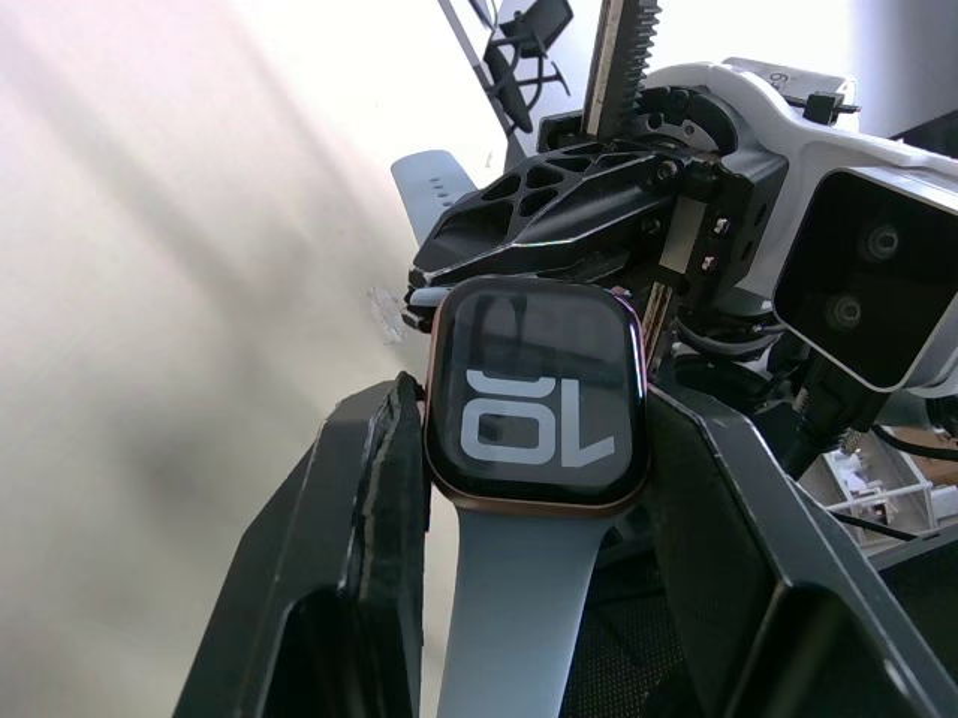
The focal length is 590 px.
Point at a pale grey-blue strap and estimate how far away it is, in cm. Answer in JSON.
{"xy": [509, 606], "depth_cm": 9.3}
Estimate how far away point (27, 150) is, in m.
0.128
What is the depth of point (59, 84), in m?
0.141
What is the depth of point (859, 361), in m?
0.132
